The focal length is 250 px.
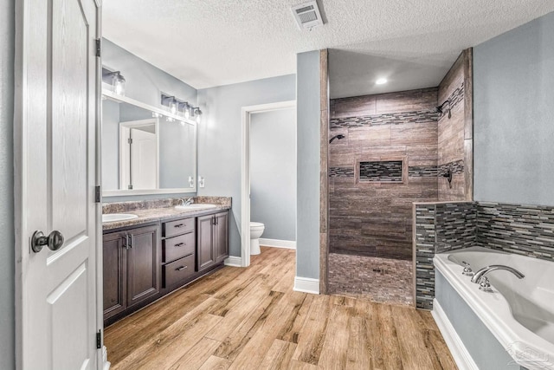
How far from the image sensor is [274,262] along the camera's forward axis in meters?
3.55

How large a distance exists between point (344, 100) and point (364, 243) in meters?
2.27

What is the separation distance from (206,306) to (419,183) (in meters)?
3.20

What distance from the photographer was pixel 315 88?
258 cm

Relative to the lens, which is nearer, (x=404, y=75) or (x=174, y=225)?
(x=174, y=225)

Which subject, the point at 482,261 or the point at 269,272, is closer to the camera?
the point at 482,261

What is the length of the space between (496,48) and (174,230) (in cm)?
348

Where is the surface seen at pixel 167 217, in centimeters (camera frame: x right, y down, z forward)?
(-105, 31, 237)

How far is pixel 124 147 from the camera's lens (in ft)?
8.60

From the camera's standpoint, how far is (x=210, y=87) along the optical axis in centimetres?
354

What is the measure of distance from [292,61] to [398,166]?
2156mm

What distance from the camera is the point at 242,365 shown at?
5.03 feet

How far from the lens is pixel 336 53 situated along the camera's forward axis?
267 cm

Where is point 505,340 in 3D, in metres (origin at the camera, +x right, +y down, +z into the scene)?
(0.97, 0.66, 1.05)

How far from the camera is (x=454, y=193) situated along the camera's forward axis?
9.42 ft

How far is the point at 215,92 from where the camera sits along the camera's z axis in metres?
3.52

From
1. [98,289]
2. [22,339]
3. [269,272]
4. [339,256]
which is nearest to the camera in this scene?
[22,339]

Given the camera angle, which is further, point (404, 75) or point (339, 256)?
point (339, 256)

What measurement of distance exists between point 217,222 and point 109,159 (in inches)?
52.8

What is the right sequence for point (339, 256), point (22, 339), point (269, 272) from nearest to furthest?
point (22, 339), point (269, 272), point (339, 256)

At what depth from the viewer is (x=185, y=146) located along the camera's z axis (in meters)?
3.41

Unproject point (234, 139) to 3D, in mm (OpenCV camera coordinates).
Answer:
(-584, -614, 3391)

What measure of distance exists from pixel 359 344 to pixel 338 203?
94.9 inches
